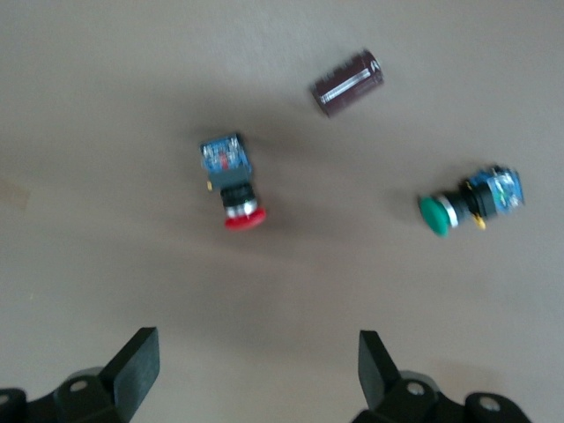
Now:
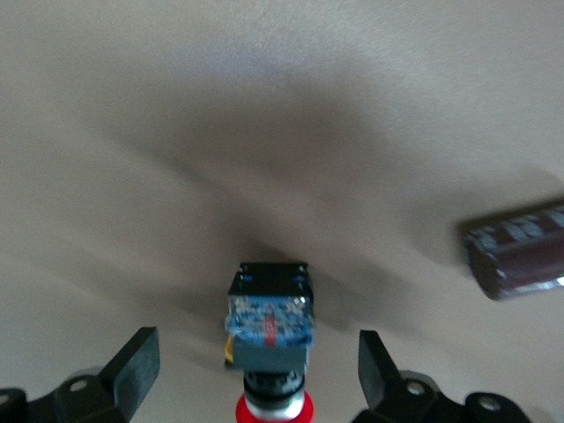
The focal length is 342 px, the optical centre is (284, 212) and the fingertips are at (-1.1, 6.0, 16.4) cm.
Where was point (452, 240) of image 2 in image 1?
[306, 96]
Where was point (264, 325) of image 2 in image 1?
[220, 158]
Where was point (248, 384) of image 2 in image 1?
[223, 199]
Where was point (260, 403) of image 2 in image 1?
[231, 207]
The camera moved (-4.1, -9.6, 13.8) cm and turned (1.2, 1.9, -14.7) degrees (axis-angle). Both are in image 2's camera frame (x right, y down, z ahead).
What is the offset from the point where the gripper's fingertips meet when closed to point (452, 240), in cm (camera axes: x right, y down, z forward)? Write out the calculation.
In image 1: (306, 96)
Lens distortion: small
Without the rotation = (306, 96) rotated by (-1.2, -1.9, 14.7) degrees = (322, 112)
Disparity in x = 322 - 452 = -130 px
Pixels from centre = 322 - 284 = 38 px
Depth = (focal length * move right - pixels from centre * move ahead) / disparity = (342 * (-4.1) - 38 * 13.8) / (-130) = (-1402.2 - 524.4) / (-130) = -1926.6 / (-130) = 14.8 cm
Right of the camera = (x - centre x) * depth / focal length = (452 - 284) * 14.8 / 342 = 7.3 cm
Down from the camera = (y - centre y) * depth / focal length = (240 - 212) * 14.8 / 342 = 1.2 cm
From the fingertips = (right, down, depth) - fingertips = (7.3, 1.2, 14.8) - (-1.1, 6.0, 16.4) = (8.4, -4.8, -1.6) cm
Between the fingers? no
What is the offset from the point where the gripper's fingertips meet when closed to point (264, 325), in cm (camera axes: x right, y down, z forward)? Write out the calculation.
In image 1: (220, 158)
Lens distortion: small
Without the rotation = (220, 158) rotated by (-1.2, -1.9, 14.7) degrees = (224, 149)
Disparity in y = 149 - 325 = -176 px
Pixels from centre = 149 - 212 = -63 px
Depth = (focal length * move down - pixels from centre * move ahead) / disparity = (342 * (-9.6) - (-63) * 13.8) / (-176) = (-3283.2 - (-869.4)) / (-176) = -2413.8 / (-176) = 13.7 cm
Right of the camera = (x - centre x) * depth / focal length = (264 - 284) * 13.7 / 342 = -0.8 cm
Down from the camera = (y - centre y) * depth / focal length = (325 - 212) * 13.7 / 342 = 4.5 cm
From the fingertips = (right, down, depth) - fingertips = (-0.8, 4.5, 13.7) - (-1.1, 6.0, 16.4) = (0.3, -1.5, -2.7) cm
Between the fingers? maybe
